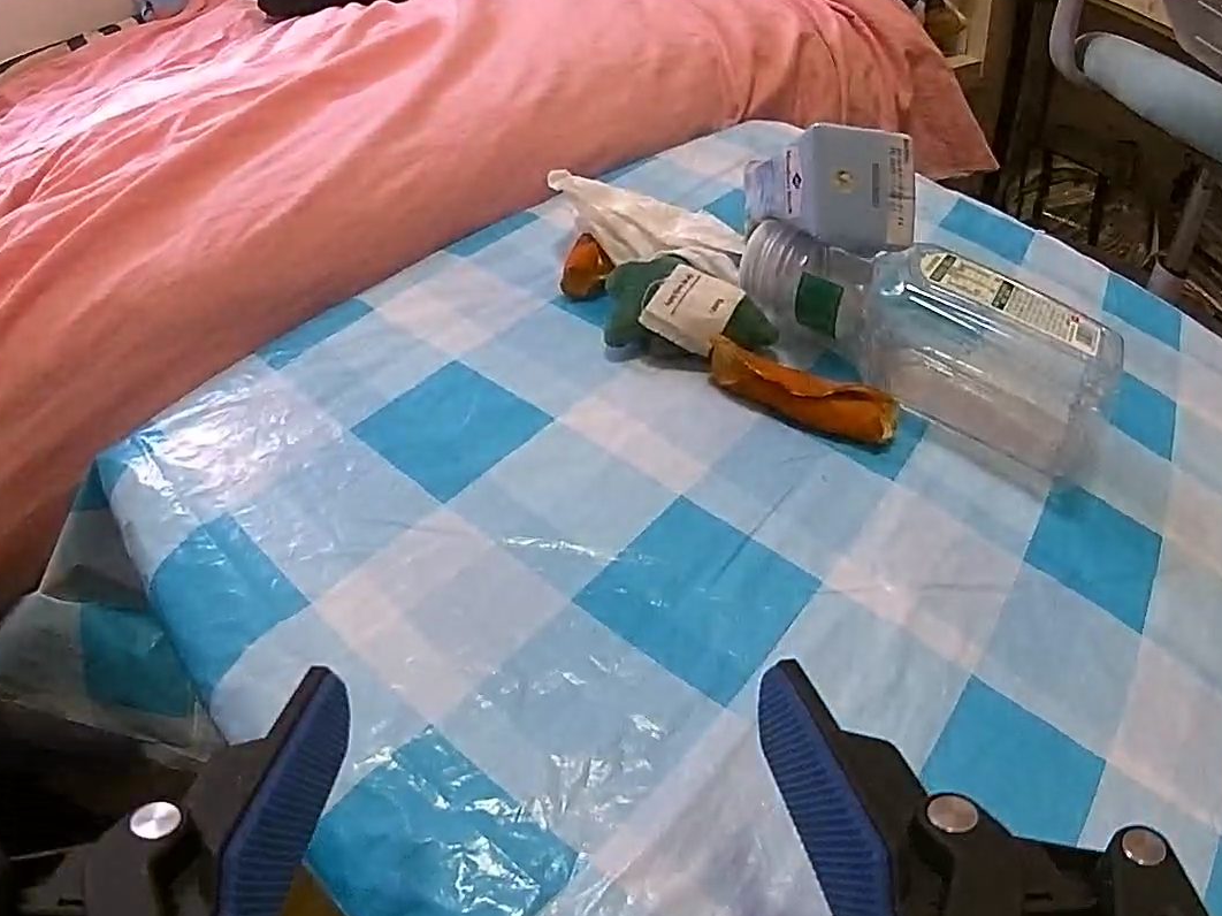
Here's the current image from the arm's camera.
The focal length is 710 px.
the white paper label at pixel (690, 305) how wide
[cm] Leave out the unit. 3.1
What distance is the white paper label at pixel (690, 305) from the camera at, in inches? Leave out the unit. 10.5
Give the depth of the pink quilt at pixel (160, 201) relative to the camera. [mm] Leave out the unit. 309
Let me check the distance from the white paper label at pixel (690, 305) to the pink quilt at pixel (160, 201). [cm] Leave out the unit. 27.6
